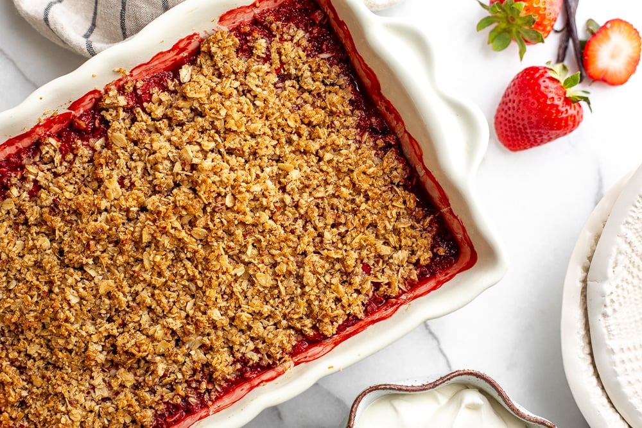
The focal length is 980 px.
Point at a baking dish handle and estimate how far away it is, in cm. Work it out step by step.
Location: (450, 101)
Opposite edges: (404, 21), (479, 162)
Apparent size = √((479 - 404)² + (162 - 21)²) = 160 px
Actual size ≈ 7.9 cm
Depth = focal length · actual size / apparent size = 980 · 7.9 / 160 = 48.4 cm
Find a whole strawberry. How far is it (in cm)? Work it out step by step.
Location: (538, 107)
Opposite edges: (498, 138), (579, 76)
Apparent size = √((579 - 498)² + (138 - 76)²) = 102 px
Actual size ≈ 5.7 cm
Depth = focal length · actual size / apparent size = 980 · 5.7 / 102 = 54.8 cm
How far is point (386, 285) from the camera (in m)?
0.50
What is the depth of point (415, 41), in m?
0.48
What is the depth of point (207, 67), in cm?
48.7
